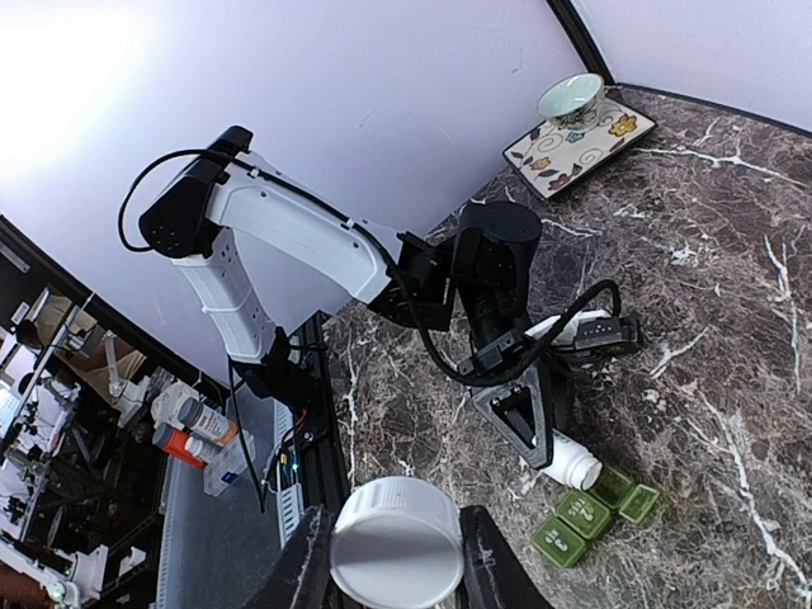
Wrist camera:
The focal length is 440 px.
Starting from the centre of the picture, which direction leads away from the bottle at 574,468, left or right?
left
Would pulling the green plastic compartment box at 553,539 to the right bring it closer to the centre of the photo?
no
Scanning the camera image from right to left, does the bottle at 574,468 show up earlier than the gripper?
yes
